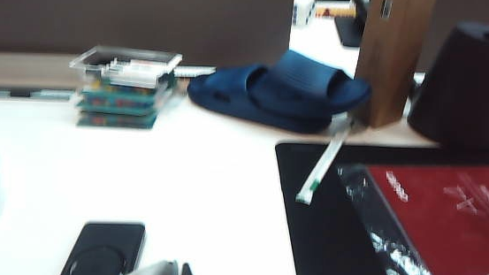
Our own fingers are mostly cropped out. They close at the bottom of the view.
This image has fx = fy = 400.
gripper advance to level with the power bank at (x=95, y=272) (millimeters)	187
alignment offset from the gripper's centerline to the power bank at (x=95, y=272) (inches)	left by 4 / down by 10
